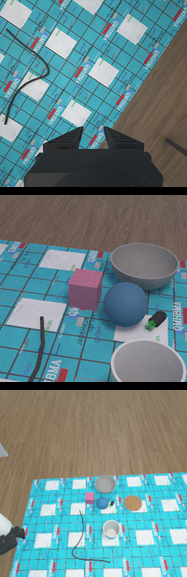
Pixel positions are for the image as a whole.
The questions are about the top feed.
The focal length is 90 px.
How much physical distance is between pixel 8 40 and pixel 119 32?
35.2cm

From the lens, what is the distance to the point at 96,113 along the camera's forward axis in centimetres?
30.7

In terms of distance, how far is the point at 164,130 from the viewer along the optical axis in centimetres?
129.6

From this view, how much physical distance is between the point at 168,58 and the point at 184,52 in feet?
0.753

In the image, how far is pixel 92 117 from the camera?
30.8cm

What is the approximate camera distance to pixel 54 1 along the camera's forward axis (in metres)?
0.284

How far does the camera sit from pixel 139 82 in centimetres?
30.5

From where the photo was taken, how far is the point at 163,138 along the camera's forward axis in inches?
51.29

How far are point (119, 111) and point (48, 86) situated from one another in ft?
0.816

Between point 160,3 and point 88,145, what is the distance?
0.514m

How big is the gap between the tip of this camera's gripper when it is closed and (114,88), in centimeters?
19.4

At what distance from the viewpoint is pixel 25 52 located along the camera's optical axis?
0.954 feet

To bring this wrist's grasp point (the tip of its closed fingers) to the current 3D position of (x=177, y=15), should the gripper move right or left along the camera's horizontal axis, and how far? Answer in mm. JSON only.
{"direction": "right", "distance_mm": 270}

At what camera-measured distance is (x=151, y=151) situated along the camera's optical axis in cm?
130.9

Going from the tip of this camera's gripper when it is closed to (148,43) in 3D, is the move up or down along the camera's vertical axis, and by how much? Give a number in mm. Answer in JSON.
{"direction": "up", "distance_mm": 211}

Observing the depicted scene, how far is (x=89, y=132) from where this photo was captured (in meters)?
0.311

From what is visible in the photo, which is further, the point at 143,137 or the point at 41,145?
the point at 143,137

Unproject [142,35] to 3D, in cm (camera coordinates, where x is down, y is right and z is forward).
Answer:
(-18.6, 15.8, 29.7)

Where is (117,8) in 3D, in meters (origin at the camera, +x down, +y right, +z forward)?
(-0.268, 0.076, 0.290)

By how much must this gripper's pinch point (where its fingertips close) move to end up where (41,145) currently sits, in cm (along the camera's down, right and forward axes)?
(12.6, -17.5, 17.4)

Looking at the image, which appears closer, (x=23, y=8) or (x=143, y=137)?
(x=23, y=8)

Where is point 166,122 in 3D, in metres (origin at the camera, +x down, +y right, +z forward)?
(0.399, 1.024, 1.290)

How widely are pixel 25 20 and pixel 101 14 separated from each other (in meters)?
0.237

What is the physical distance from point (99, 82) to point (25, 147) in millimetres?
328
